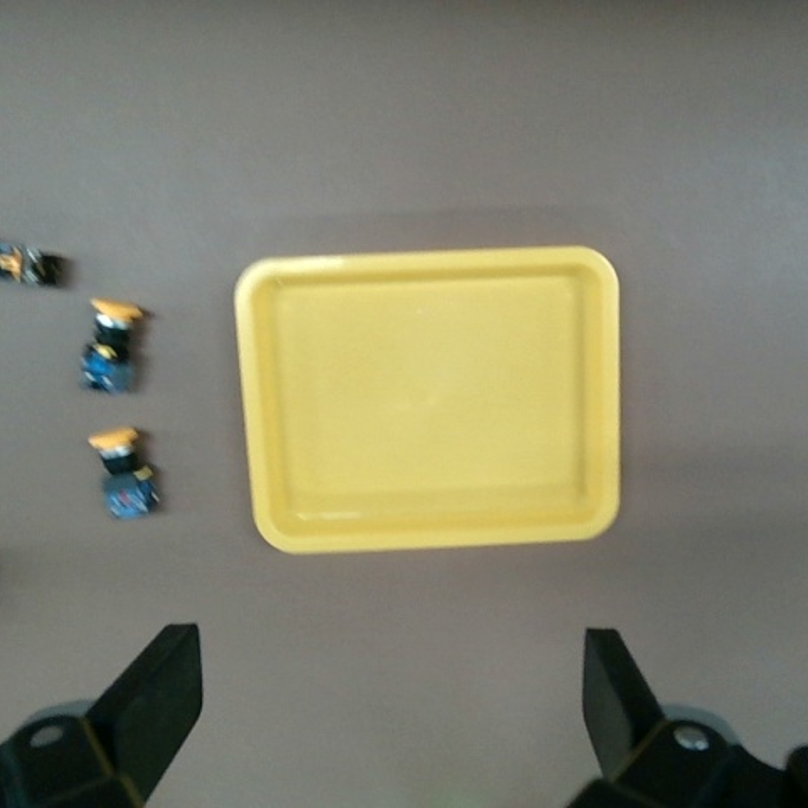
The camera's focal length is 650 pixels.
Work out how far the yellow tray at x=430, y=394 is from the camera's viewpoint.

Roughly 0.608 m.

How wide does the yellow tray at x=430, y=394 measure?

Roughly 0.335 m.

